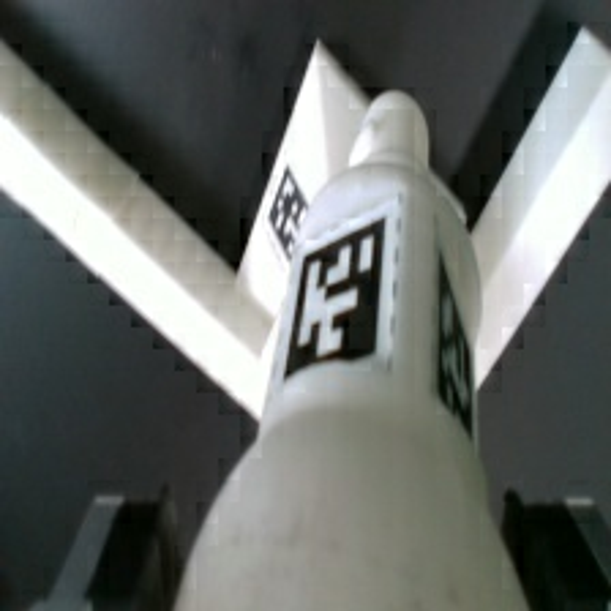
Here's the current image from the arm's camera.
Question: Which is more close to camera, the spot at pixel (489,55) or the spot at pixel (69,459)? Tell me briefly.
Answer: Closer: the spot at pixel (489,55)

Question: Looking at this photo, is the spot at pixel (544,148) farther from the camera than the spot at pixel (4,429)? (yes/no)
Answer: no

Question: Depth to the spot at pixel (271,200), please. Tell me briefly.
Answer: It's roughly 0.212 m from the lens.

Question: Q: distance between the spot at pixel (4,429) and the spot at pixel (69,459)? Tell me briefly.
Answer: The distance is about 0.046 m.

